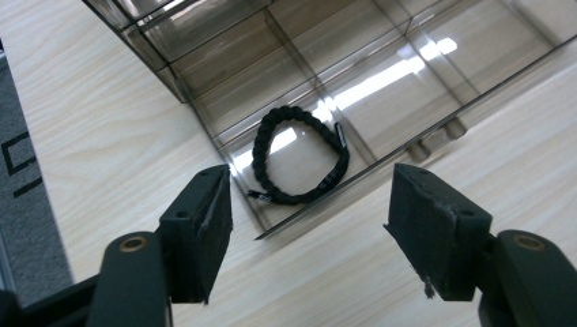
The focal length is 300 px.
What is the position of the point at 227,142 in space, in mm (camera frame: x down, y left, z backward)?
(-14, 41, -200)

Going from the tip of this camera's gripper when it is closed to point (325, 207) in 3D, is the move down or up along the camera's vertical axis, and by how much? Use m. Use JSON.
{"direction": "down", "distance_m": 0.020}

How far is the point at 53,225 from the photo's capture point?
2.952 feet

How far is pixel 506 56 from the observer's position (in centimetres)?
19.5

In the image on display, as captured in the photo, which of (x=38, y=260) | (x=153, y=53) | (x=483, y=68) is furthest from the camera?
(x=38, y=260)

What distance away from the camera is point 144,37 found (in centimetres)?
14.9

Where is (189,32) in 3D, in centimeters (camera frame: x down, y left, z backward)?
(-7.5, 5.6, -16.6)

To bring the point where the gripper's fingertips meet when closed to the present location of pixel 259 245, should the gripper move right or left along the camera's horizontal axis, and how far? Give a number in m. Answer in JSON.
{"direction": "left", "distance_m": 0.028}

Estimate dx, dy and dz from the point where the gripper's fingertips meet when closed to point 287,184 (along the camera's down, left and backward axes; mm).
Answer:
(6, 10, -74)

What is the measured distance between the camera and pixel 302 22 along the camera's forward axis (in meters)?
0.217

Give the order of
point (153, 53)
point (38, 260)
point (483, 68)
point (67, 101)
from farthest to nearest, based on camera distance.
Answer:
point (38, 260) → point (67, 101) → point (483, 68) → point (153, 53)

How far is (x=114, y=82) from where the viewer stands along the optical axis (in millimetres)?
222

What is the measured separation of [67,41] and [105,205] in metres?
0.143

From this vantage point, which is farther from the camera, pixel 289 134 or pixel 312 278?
pixel 289 134

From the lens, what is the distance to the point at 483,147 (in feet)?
0.594

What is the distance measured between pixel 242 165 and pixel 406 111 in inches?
4.42

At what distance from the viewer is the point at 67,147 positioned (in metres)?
0.212

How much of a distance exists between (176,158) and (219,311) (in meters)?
0.101

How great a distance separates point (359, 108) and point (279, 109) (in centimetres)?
5.3

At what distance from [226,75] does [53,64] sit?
0.470 ft

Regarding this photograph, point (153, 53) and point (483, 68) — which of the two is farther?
point (483, 68)

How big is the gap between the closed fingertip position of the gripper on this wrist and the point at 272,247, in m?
0.081

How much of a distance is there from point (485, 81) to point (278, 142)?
141 millimetres

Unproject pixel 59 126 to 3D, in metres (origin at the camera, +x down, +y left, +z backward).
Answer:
(-0.028, 0.170, -0.217)

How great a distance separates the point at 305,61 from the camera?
0.686 feet

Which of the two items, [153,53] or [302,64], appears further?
[302,64]

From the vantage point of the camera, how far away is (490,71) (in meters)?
0.193
